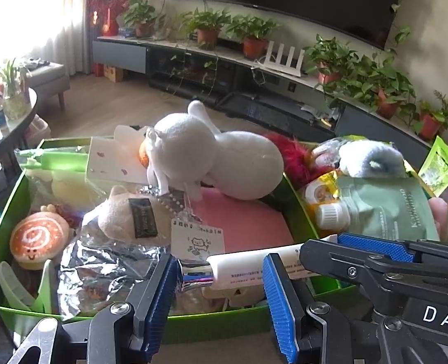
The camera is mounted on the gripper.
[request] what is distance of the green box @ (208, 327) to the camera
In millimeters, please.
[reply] 149 mm
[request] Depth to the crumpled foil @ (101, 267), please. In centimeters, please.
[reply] 13.7 cm
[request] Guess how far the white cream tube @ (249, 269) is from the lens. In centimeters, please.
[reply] 12.2 cm
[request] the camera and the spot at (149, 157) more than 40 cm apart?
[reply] no
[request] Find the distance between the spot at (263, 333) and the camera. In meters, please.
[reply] 0.191 m
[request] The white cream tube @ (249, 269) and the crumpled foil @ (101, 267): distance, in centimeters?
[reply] 9.1 cm
